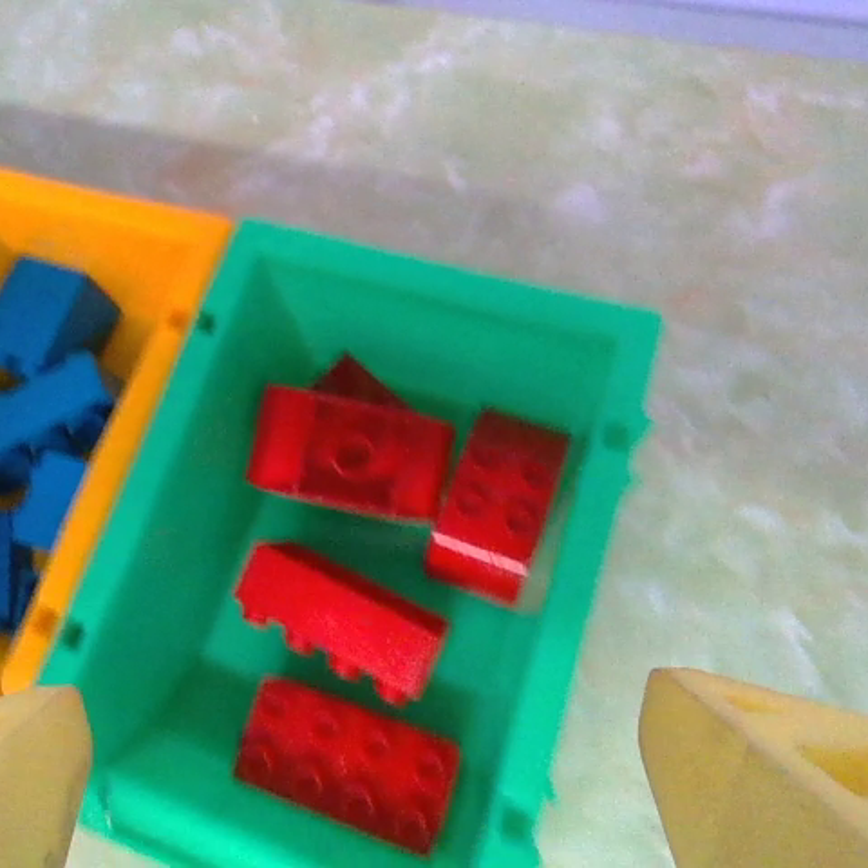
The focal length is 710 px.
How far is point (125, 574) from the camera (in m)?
0.179
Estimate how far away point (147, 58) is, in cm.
34.0
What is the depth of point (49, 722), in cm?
8.3
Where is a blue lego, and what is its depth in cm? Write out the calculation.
Pixel: (47, 315)
Edge pixels: (19, 376), (77, 271)
Span in pixels = sqrt((77 - 19)**2 + (376 - 271)**2) = 120 px
Real span ~ 4.5 cm
Depth = focal length * real span / span in pixels = 710 * 4.5 / 120 = 26.6 cm
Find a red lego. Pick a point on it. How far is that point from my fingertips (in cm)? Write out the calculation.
Where the fingertips would meet: at (361, 711), depth ~ 9.3 cm
Red lego: at (357, 767), depth ~ 20.7 cm
Ahead = object depth - fingertip depth = 20.7 - 9.3 = 11.4 cm
Right of the fingertips ~ 0.1 cm
Down from the fingertips ~ 6.1 cm
Straight-line distance = sqrt(ahead**2 + right**2 + down**2) = sqrt(11.4**2 + 0.1**2 + 6.1**2) = 12.9 cm
